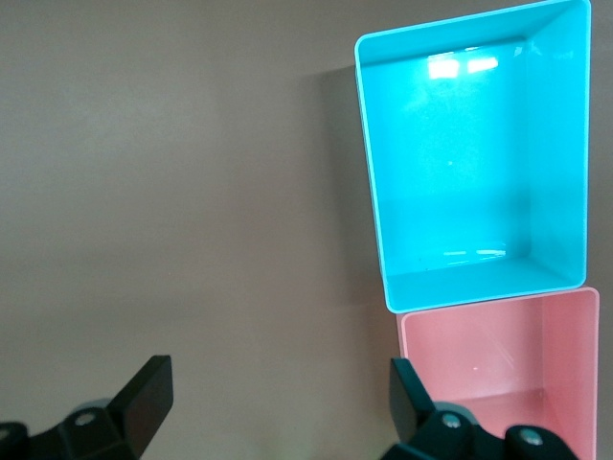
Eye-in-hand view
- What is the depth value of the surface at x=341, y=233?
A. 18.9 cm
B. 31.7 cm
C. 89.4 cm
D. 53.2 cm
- D.
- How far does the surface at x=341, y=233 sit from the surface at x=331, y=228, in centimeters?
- 1.5 cm
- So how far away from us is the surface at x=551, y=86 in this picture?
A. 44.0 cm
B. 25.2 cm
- A.
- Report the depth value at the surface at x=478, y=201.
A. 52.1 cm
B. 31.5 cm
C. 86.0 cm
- A.
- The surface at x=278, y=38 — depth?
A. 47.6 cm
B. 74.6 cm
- A.
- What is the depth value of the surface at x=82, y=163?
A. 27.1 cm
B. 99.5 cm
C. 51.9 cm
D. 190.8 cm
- C.
